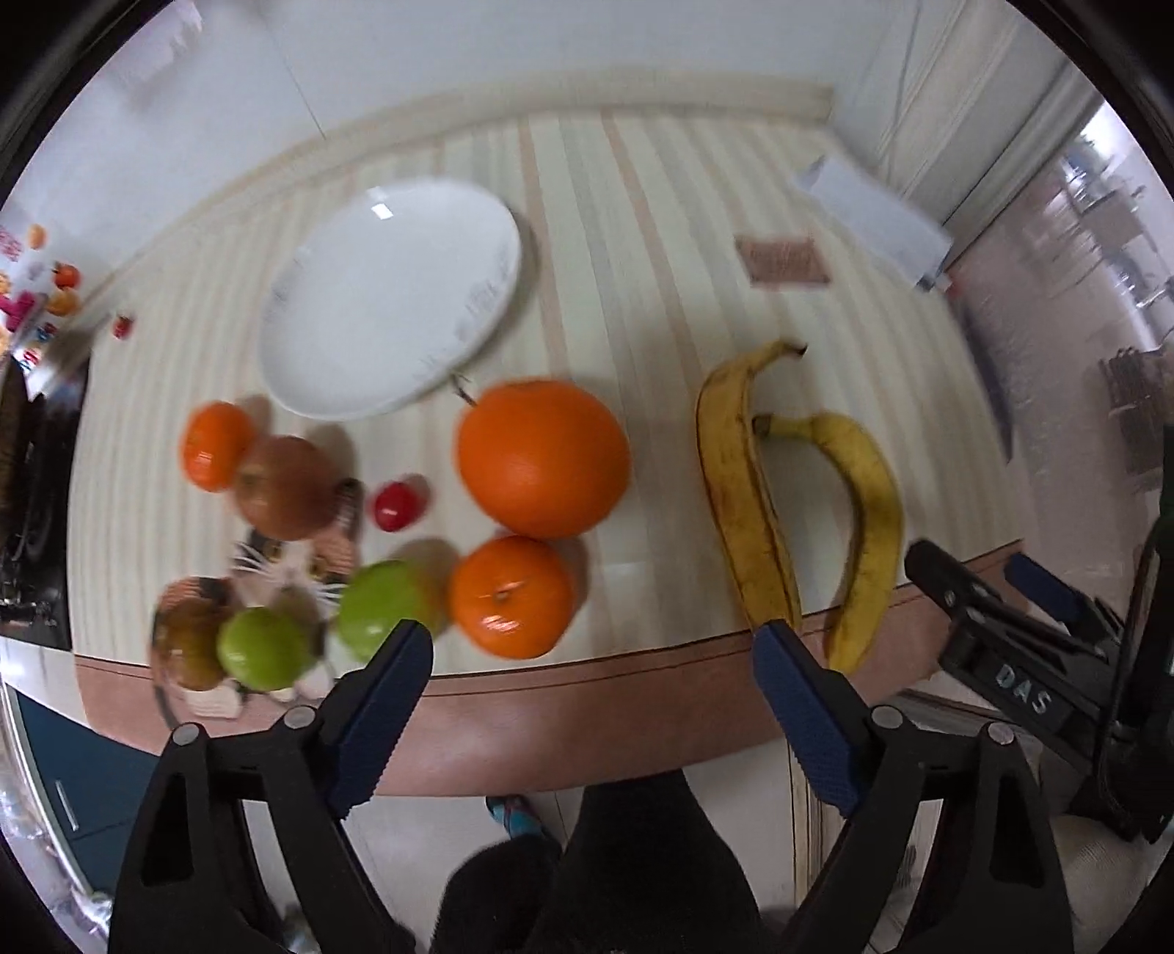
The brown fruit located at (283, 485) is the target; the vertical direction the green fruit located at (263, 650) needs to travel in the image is up.
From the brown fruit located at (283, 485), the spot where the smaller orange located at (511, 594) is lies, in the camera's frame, 5.2 in right, 2.1 in down and 0.1 in forward.
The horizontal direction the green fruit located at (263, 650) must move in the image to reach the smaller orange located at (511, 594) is right.
